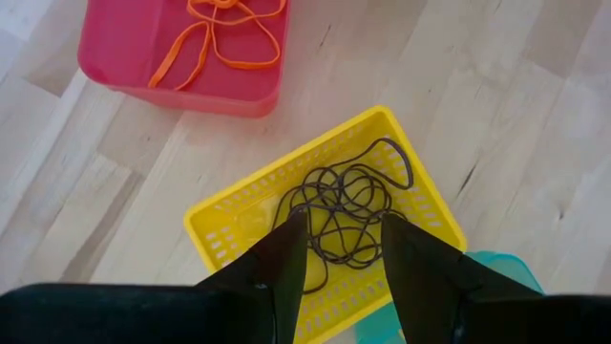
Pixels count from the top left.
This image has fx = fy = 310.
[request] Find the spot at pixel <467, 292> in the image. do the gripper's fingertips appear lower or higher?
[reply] Higher.
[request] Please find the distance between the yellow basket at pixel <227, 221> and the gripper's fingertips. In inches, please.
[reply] 5.9 in.
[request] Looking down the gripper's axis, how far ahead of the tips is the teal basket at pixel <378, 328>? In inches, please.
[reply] 3.8 in.
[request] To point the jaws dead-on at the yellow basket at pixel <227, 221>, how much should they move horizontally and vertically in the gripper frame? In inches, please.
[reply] 2.9 in left and 2.3 in down.
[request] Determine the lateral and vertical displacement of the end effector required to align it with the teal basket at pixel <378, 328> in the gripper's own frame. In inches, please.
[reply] 1.8 in right and 5.7 in down.
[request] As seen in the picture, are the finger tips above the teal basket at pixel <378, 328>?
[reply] Yes.
